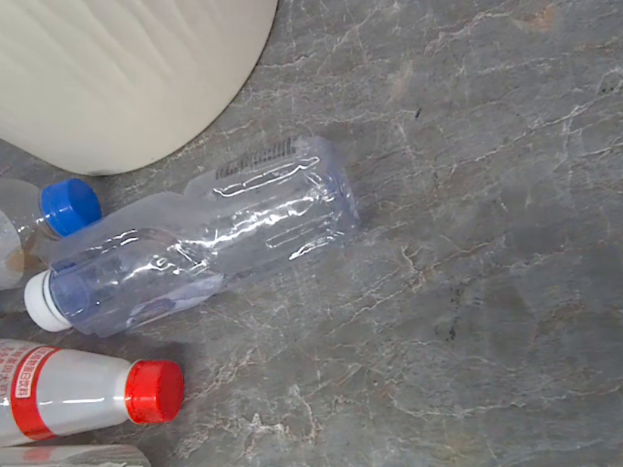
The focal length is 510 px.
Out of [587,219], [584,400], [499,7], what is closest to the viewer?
[584,400]

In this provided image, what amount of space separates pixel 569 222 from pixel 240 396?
184 millimetres

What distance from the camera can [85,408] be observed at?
25.9 cm

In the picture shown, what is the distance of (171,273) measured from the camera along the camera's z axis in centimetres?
25.2

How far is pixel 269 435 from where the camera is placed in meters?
0.255

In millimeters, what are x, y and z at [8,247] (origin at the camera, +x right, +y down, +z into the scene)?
(-175, 9, 307)

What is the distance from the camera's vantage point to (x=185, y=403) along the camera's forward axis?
0.278 meters

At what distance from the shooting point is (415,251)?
0.259m

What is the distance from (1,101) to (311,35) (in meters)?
0.171

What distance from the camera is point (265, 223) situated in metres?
0.239

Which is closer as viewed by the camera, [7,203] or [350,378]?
[350,378]

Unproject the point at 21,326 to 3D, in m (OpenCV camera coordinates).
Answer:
(-0.187, 0.058, 0.337)

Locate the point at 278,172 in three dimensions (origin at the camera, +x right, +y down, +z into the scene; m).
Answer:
(-0.014, -0.025, 0.240)

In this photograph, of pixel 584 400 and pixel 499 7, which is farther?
pixel 499 7

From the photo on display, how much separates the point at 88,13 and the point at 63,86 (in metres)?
0.040

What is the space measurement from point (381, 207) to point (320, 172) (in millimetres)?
52

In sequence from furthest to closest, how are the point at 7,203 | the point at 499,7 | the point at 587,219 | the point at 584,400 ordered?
1. the point at 7,203
2. the point at 499,7
3. the point at 587,219
4. the point at 584,400

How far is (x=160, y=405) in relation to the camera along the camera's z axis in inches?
10.12

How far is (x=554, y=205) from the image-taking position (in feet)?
0.793

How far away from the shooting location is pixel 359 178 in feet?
0.927

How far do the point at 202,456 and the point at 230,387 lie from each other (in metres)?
0.036

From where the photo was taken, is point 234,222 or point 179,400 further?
point 179,400

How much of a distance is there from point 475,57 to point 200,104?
0.158m
